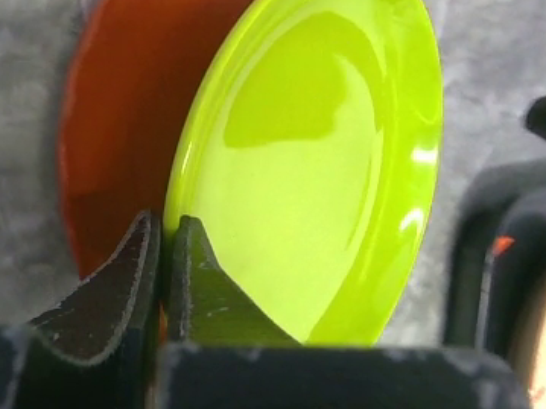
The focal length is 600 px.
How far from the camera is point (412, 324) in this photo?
33.2 centimetres

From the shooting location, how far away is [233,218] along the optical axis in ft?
0.614

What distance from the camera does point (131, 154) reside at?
176 millimetres

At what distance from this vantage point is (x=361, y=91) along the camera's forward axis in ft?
0.728

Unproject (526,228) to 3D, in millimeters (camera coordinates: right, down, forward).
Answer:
(164, 15, 412)

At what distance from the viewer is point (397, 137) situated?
242 millimetres

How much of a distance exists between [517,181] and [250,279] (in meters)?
0.255

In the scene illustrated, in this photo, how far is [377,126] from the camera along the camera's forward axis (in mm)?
235

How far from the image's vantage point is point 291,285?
219 millimetres

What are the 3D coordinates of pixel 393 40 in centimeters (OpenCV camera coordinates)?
(4.3, -5.9, 21.7)

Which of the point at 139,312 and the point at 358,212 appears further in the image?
the point at 358,212

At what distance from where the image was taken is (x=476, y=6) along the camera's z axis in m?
0.319

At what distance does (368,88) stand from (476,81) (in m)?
0.134

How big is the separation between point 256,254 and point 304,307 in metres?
0.040

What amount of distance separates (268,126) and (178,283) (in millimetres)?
101

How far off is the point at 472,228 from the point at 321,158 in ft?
0.531

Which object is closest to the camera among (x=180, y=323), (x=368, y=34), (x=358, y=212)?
(x=180, y=323)

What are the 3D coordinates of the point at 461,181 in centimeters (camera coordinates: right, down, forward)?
(10.2, -1.3, 34.1)

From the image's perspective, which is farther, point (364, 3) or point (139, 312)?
point (364, 3)

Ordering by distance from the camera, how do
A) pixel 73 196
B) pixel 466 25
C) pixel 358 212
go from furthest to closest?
pixel 466 25 → pixel 358 212 → pixel 73 196

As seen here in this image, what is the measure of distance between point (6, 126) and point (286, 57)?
88 mm

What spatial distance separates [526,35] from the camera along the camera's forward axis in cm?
36.7
